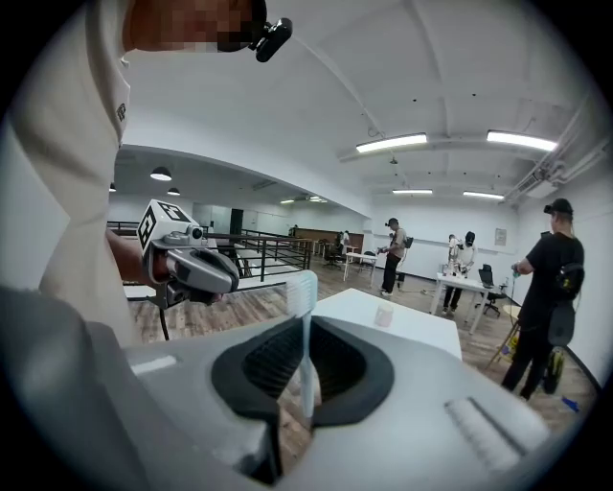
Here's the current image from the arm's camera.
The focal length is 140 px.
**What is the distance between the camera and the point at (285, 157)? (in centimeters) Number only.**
264.4

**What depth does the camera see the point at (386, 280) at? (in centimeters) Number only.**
292.3

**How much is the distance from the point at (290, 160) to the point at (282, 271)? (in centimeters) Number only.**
243.5

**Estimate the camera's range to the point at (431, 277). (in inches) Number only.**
166.3

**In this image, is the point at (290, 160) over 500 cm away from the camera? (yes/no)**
no

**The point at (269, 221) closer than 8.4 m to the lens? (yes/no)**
yes

